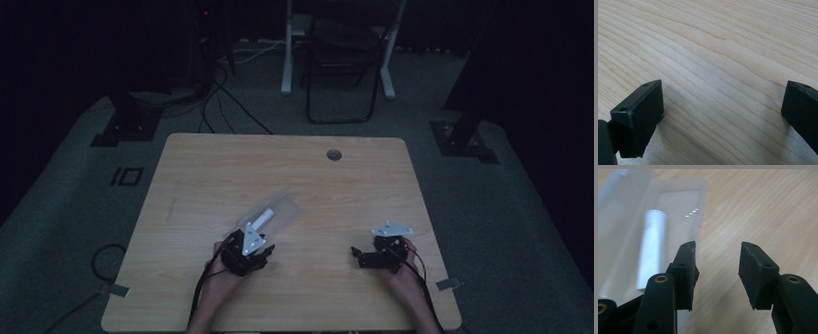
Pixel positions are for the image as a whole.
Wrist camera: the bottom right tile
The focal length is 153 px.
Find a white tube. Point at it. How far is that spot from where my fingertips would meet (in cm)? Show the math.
Where the fingertips would meet: at (717, 259), depth ≈ 11.4 cm
White tube: at (652, 246), depth ≈ 16.2 cm
Ahead = object depth - fingertip depth = 16.2 - 11.4 = 4.8 cm
Right of the fingertips ≈ -6.4 cm
Down from the fingertips ≈ -1.1 cm
Straight-line distance = sqrt(ahead^2 + right^2 + down^2) = sqrt(4.8^2 + (-6.4)^2 + (-1.1)^2) = 8.1 cm
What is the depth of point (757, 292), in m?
0.078
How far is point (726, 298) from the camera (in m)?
0.135
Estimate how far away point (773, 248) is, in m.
0.155
